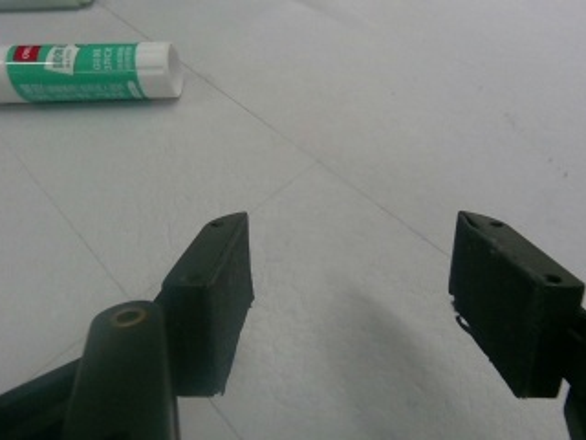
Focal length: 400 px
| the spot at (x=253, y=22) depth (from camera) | 23.9cm |
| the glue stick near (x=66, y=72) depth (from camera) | 18.1cm |
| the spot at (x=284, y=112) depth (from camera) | 19.3cm |
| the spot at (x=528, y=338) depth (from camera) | 7.0cm |
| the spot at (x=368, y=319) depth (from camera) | 13.3cm |
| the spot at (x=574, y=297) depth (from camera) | 6.5cm |
